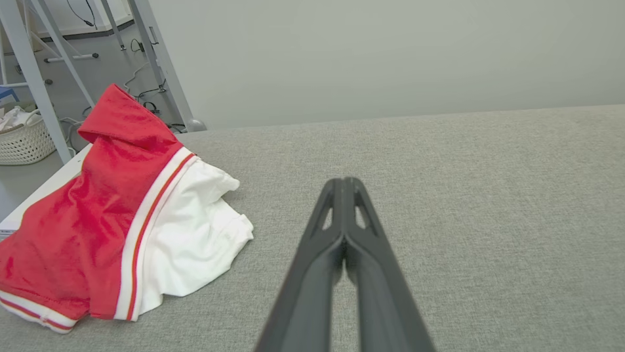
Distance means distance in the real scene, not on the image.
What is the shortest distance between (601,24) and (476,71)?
21.8cm

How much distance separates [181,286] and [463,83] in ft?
1.985

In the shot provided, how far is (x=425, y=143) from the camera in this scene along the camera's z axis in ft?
1.236

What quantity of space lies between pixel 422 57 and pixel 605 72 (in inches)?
13.93

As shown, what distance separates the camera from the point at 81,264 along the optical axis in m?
0.243

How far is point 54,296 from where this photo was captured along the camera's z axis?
244 mm

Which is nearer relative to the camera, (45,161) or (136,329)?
(136,329)

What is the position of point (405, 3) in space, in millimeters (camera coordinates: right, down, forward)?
(163, -302, 539)

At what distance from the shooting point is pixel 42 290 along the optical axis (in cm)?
24.5

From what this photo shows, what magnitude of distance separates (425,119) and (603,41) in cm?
40.8

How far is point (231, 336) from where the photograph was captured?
22.8 centimetres

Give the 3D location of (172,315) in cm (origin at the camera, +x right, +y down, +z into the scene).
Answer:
(-10.6, 10.5, 24.7)

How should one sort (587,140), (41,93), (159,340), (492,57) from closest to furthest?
(159,340), (587,140), (492,57), (41,93)

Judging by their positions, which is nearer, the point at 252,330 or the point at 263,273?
the point at 252,330

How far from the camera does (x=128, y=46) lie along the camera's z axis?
2.313 m

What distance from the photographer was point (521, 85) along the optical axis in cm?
59.9

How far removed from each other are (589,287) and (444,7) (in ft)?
1.621

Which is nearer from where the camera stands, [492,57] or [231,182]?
[231,182]

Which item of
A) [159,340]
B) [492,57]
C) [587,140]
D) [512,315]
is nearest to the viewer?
[512,315]

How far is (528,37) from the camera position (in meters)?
0.540

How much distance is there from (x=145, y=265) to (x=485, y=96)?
0.652m

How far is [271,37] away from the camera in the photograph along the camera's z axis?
61.4cm

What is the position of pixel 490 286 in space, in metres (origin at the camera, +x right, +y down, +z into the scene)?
(0.132, 0.081, 0.227)
